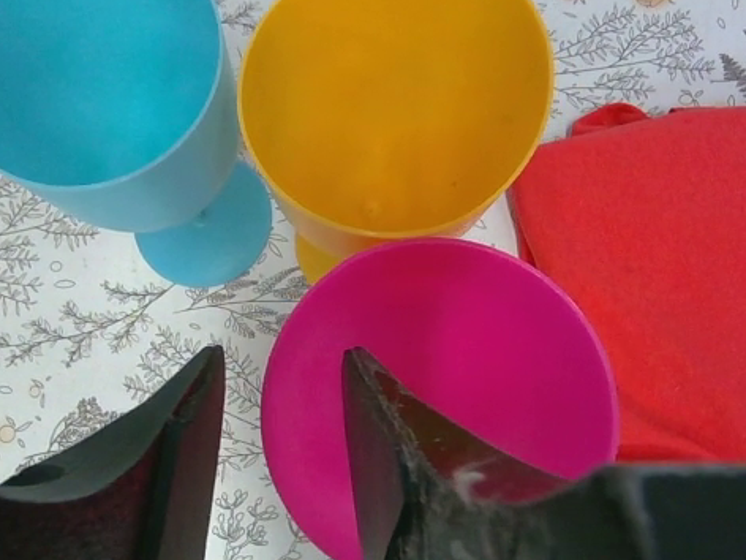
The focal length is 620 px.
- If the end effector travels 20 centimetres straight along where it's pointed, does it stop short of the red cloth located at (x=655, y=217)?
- no
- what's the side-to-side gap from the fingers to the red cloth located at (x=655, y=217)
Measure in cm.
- Just about 17.4 centimetres to the right.
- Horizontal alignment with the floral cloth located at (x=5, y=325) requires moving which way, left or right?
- Going by the photo, left.
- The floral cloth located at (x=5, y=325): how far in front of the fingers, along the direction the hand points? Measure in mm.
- 113 millimetres in the pointing direction.
